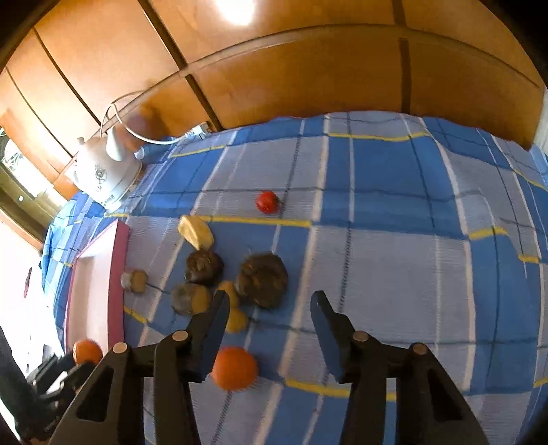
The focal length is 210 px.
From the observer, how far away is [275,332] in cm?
17.5

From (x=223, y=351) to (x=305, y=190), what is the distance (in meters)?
0.192

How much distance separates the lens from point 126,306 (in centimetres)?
23.9

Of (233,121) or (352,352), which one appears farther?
(233,121)

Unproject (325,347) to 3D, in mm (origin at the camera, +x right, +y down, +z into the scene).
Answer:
(24, 47, 81)

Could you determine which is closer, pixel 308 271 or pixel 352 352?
pixel 352 352

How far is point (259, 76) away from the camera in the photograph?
289 millimetres

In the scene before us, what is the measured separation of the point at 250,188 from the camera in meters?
0.272

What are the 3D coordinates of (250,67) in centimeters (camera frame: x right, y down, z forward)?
(-3.3, -29.8, 27.4)

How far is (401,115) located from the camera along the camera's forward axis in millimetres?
253

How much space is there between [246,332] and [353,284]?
0.352 ft

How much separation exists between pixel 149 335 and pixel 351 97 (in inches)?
18.59

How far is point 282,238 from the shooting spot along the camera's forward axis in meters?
0.221

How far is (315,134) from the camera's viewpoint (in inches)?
11.24

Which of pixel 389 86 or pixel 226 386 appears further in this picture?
pixel 389 86

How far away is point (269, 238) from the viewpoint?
22.7cm

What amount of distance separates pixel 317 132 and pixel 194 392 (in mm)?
372

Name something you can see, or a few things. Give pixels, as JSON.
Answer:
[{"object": "held mandarin", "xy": [87, 351]}]
